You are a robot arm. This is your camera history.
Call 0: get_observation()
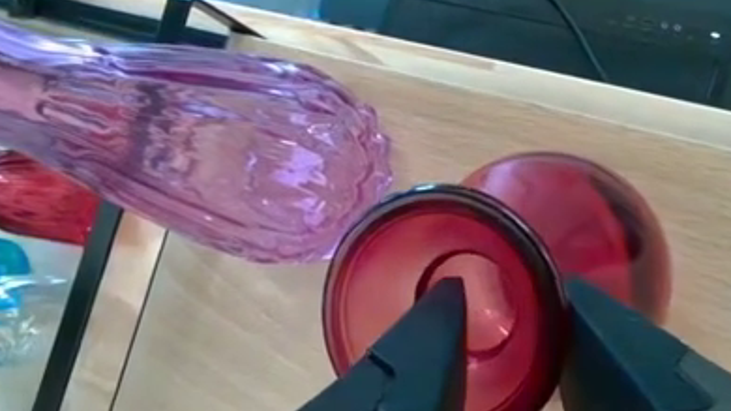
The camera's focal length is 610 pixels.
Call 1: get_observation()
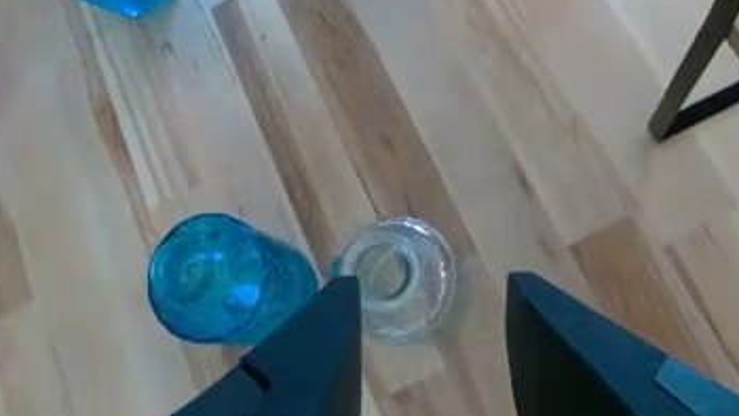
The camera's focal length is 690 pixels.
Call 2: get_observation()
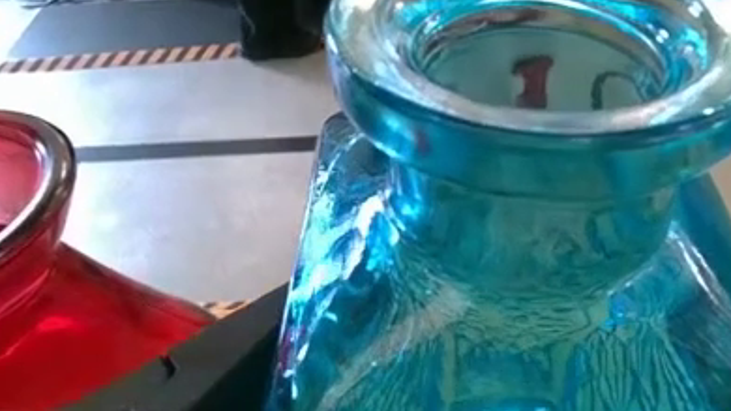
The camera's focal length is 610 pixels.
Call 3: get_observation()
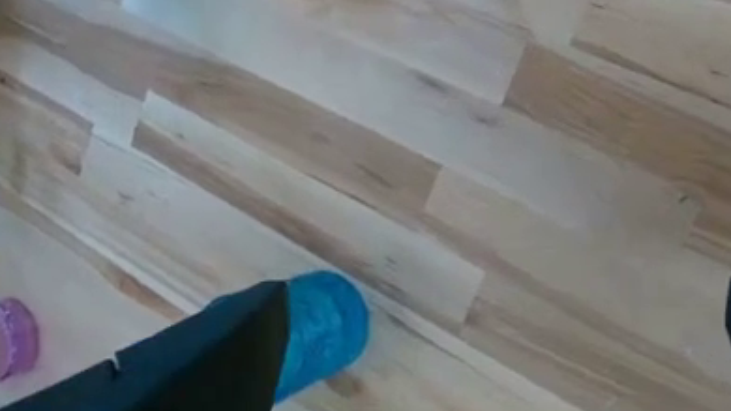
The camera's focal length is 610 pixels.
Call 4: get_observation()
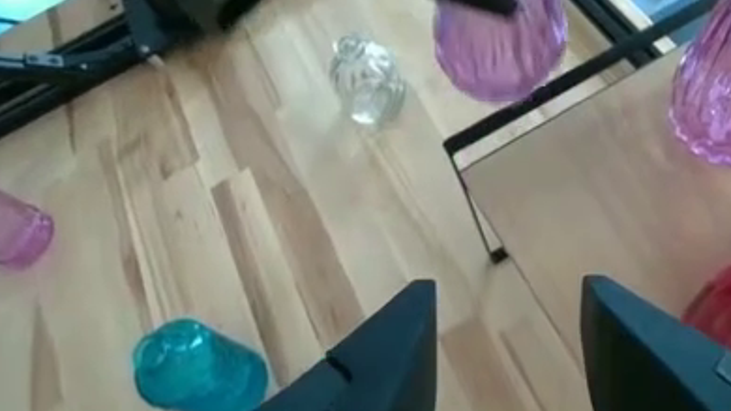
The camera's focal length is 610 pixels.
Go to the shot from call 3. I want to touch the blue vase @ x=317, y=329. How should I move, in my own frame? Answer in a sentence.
Along the gripper's own axes, the blue vase @ x=317, y=329 is offset from the fingertips by 8.4 cm left, 12.7 cm down and 18.8 cm forward.
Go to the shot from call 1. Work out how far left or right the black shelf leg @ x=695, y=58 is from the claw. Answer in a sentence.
The TCP must translate sideways to align with the black shelf leg @ x=695, y=58, by 12.0 cm right.
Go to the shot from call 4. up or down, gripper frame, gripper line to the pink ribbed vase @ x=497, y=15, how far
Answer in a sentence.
To line the gripper up with the pink ribbed vase @ x=497, y=15 in its own frame, it must move 3.9 cm up.
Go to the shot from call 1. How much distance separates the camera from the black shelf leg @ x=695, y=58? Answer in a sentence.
From the lens, the black shelf leg @ x=695, y=58 is about 27.6 cm away.
